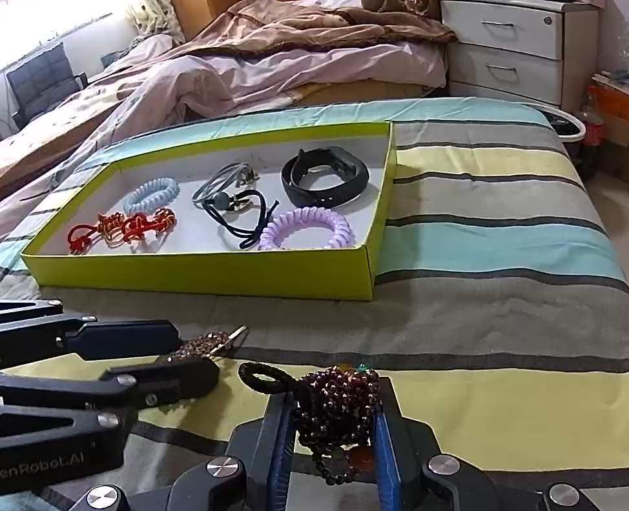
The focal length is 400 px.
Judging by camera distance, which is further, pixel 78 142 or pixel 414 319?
pixel 78 142

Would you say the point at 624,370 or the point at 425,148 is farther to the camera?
the point at 425,148

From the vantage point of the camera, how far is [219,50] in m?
0.910

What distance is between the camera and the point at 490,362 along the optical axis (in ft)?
0.499

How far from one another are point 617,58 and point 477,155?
4.109 ft

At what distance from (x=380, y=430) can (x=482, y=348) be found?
0.090 metres

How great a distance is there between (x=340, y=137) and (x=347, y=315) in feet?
0.533

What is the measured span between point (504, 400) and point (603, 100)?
1274 millimetres

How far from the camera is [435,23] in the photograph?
1054mm

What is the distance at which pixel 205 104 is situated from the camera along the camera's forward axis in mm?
852

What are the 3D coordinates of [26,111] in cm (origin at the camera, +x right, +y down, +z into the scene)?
(-188.8, -99.2, 198.9)

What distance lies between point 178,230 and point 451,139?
0.231 m

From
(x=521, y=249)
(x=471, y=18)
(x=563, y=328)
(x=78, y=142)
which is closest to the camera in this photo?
(x=563, y=328)

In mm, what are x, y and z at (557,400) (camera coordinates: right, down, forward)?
(98, 57, 131)

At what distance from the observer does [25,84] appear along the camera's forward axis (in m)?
1.954

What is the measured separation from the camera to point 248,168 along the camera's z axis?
0.320 metres

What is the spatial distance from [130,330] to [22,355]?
0.057 m

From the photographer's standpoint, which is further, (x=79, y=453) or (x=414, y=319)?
(x=414, y=319)

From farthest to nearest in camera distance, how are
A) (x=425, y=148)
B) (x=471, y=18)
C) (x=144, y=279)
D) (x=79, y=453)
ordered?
(x=471, y=18) > (x=425, y=148) > (x=144, y=279) > (x=79, y=453)

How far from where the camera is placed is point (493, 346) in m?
0.157

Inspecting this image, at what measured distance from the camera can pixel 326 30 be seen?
1148 millimetres

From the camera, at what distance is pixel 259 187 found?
30.5 centimetres

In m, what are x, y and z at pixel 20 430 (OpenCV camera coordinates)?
(-0.089, 0.050, 0.087)
